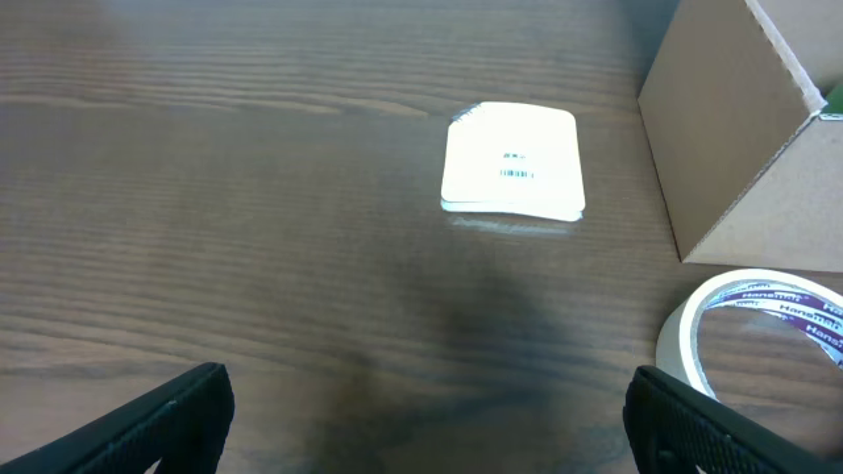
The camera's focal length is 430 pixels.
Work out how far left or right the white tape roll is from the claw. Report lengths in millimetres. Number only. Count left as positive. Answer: -159
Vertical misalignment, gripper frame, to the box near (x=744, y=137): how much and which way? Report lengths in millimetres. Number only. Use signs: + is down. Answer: -32
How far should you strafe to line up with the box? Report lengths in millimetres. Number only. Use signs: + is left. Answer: -134
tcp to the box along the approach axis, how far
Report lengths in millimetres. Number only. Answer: 106
